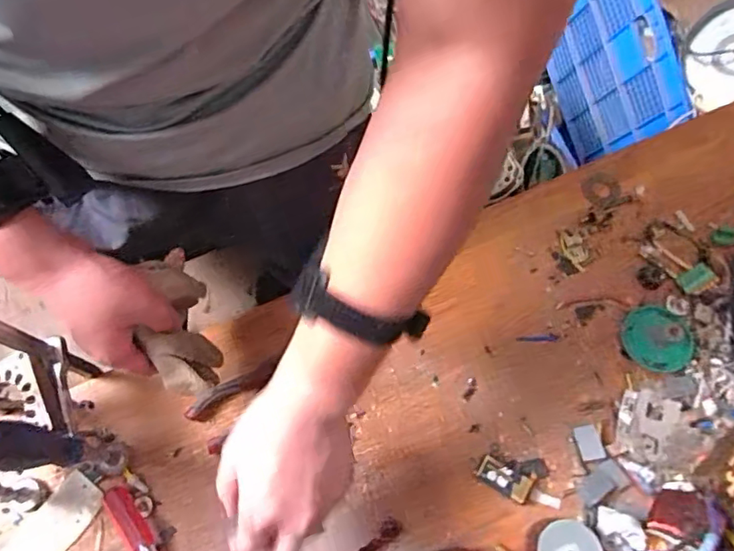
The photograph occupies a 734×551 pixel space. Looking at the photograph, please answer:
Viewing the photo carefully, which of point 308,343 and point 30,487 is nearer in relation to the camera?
point 308,343

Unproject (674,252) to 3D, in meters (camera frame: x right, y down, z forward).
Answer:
(0.334, -0.025, 0.602)

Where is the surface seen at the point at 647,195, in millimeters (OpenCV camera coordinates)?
(319, -91, 628)

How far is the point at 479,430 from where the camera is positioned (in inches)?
20.34

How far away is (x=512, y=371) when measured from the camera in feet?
1.781

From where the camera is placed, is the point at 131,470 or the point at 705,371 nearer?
the point at 131,470

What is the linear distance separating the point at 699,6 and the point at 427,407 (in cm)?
110.2

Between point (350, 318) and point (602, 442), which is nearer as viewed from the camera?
point (350, 318)

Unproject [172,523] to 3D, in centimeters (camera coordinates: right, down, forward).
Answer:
(-17.8, 22.6, 46.2)

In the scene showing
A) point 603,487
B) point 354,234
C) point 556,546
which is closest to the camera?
point 354,234

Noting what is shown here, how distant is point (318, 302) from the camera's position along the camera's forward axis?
32.4cm

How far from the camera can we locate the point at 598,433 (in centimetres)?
51.6

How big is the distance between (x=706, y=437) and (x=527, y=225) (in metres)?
0.268

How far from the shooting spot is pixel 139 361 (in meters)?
0.406

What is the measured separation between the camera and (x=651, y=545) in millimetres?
470

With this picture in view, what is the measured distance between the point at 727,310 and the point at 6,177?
0.659m

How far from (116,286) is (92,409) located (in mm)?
196

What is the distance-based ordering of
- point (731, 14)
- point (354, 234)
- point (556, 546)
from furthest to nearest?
point (731, 14)
point (556, 546)
point (354, 234)

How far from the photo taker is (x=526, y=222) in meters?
0.611

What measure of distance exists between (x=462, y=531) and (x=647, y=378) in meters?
0.241

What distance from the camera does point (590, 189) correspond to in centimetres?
63.7

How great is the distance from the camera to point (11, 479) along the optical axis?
1.470 ft

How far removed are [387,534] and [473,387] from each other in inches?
6.33
